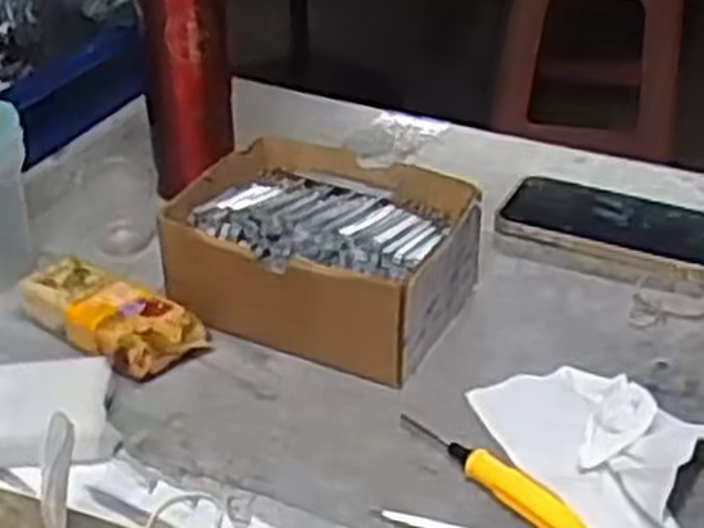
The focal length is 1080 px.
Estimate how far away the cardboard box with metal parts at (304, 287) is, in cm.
64.4
